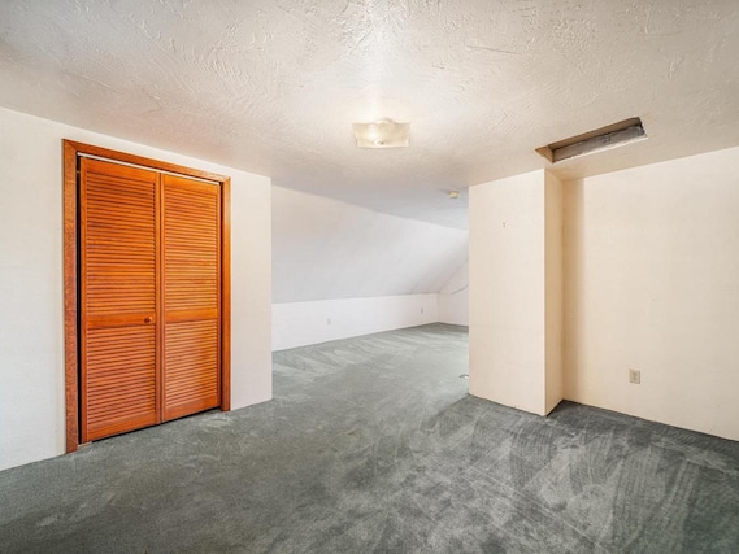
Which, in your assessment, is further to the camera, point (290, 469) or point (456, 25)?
point (290, 469)

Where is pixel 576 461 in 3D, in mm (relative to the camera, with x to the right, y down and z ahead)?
(1285, 1146, 1967)

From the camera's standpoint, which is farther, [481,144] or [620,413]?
[620,413]

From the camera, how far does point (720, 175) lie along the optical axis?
223 centimetres

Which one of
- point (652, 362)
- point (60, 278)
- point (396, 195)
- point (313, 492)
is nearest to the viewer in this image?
point (313, 492)

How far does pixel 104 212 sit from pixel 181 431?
163 cm

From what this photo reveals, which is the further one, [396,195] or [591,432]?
[396,195]

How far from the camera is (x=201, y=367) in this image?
105 inches

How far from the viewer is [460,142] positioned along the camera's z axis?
7.04ft

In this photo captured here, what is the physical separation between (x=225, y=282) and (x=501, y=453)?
8.08 feet

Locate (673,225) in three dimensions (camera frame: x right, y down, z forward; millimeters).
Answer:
(2355, -402, 2430)

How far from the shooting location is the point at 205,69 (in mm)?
1443

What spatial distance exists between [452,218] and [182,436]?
13.4 ft

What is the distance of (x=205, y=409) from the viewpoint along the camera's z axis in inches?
107

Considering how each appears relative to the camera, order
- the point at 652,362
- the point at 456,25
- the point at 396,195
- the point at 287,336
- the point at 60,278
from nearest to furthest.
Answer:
the point at 456,25 < the point at 60,278 < the point at 652,362 < the point at 396,195 < the point at 287,336

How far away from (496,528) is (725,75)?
2.27m

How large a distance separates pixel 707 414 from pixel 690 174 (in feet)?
5.82

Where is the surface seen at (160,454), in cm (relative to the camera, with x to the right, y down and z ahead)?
(-133, 114, 210)

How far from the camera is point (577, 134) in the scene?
2017mm

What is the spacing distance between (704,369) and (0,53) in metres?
4.40

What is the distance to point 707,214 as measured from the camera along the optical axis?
2.29m

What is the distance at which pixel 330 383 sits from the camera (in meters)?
3.52

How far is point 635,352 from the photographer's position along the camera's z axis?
260 cm
